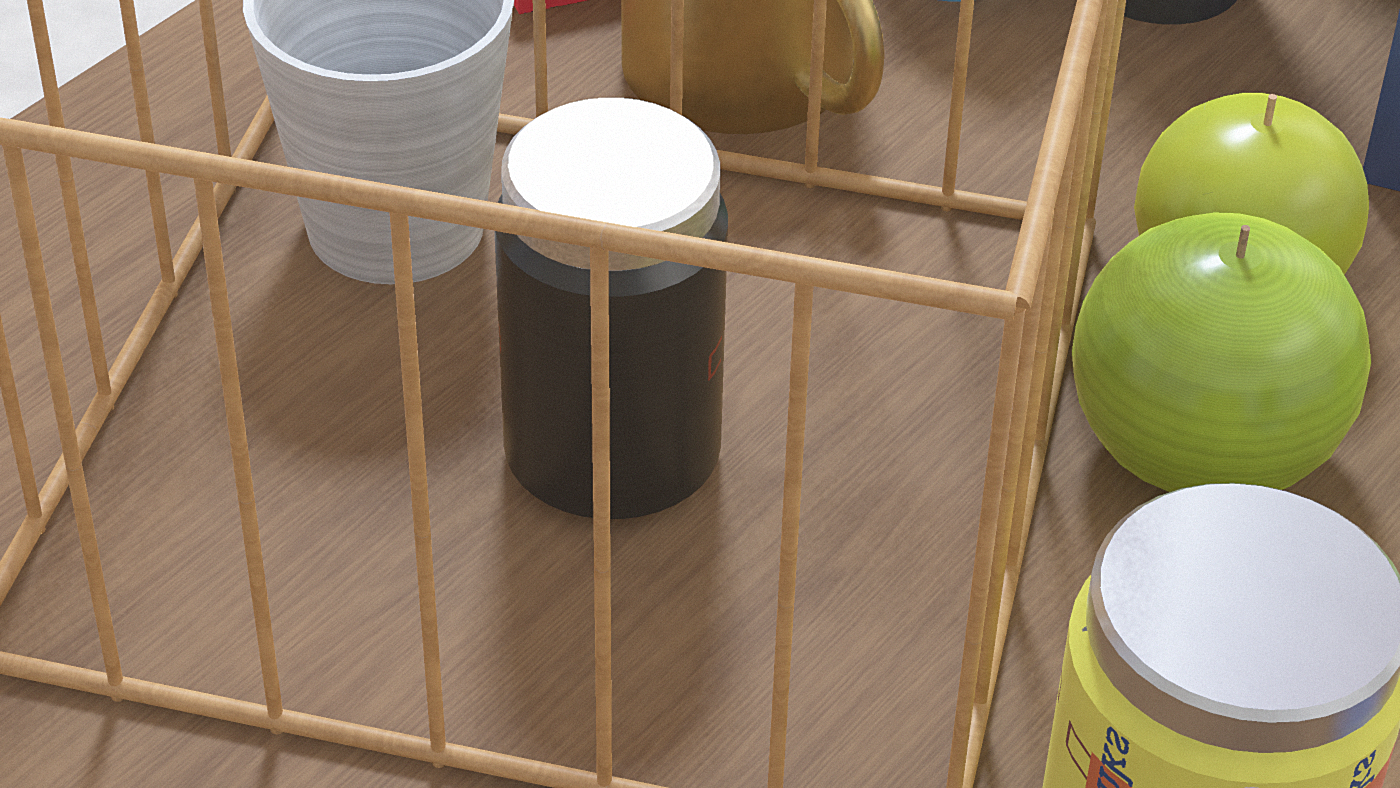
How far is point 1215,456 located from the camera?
786 millimetres

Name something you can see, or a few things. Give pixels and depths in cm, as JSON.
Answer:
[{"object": "jar", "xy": [647, 309], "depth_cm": 75.8}]

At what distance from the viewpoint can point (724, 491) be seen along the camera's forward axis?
32.64 inches

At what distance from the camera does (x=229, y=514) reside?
32.24 inches

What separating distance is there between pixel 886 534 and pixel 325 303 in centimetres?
19.6

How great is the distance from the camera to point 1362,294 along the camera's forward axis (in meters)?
0.90

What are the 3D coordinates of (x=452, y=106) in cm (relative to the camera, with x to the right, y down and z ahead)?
(-7.3, -8.5, 84.0)

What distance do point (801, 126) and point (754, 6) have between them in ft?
0.18

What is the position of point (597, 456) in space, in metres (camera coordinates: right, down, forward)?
(-0.024, 0.014, 0.657)

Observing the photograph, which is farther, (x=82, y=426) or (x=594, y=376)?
(x=82, y=426)

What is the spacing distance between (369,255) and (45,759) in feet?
0.67

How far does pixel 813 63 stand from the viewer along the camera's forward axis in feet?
2.93

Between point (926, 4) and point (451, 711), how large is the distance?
356 mm

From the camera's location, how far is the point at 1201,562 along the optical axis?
2.206 ft

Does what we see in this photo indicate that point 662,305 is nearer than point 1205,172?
Yes

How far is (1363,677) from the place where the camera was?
64.8cm

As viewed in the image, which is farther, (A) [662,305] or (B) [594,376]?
(A) [662,305]

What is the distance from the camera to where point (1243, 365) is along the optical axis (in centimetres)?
77.6
